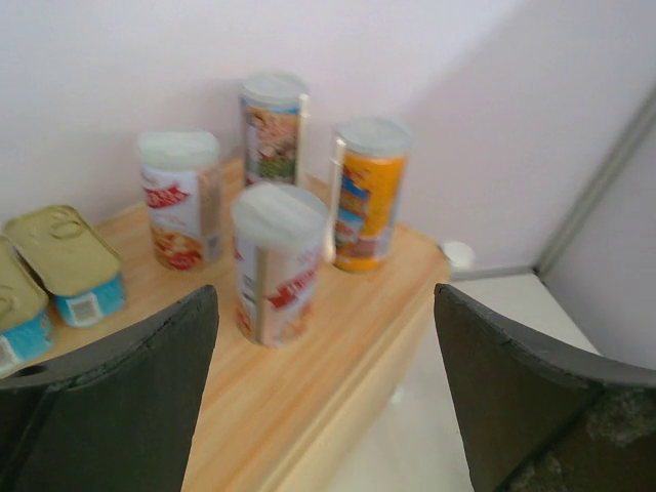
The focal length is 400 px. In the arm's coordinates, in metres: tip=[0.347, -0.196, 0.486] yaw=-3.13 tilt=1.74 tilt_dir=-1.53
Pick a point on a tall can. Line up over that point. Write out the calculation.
Tall can: pixel (274, 96)
Going straight down, the gripper lands at: (289, 473)
Offset right in the image ≈ -0.045 m
Offset up in the image ≈ 0.267 m
Image right, in the arm's axes = (cos(yaw), sin(yaw)) = (cos(-3.13), sin(-3.13)) = (-1.000, -0.012)
Image up, in the arm's axes = (-sin(yaw), cos(yaw)) = (0.012, -1.000)
Move = offset right * image right + offset up * image up = -0.045 * (-1.000, -0.012) + 0.267 * (0.012, -1.000) = (0.048, -0.266) m
Goal = tip + move = (0.347, -0.196) + (0.048, -0.266) = (0.395, -0.462) m
Length of the move = sqrt(0.048^2 + (-0.266)^2) = 0.270 m
Lined up before moving (within 0.02 m)? 0.270 >= 0.02, so no
